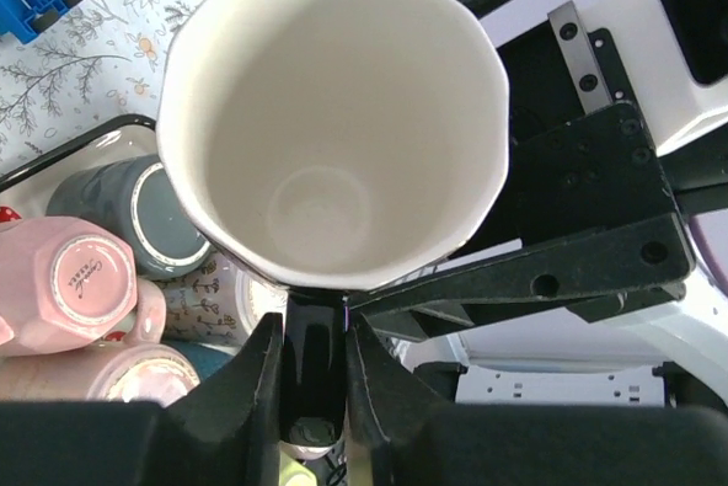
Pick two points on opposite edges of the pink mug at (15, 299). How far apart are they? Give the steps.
Actual span ≈ 7.0 cm
Edges: (3, 224), (25, 354)
Span in pixels = √((25 - 3)² + (354 - 224)²) = 132 px
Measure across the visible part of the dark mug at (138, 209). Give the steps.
Actual span ≈ 10.5 cm
Edges: (80, 171), (207, 254)
Span in pixels = √((207 - 80)² + (254 - 171)²) = 152 px
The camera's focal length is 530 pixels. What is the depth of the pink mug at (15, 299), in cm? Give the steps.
Distance from the camera = focal length × actual span / span in pixels = 530 × 7.0 / 132 = 28.1 cm
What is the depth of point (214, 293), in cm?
37.3
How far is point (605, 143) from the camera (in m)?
0.176
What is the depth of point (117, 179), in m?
0.337
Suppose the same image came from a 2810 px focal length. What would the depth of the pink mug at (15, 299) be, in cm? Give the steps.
Distance from the camera = focal length × actual span / span in pixels = 2810 × 7.0 / 132 = 149.0 cm
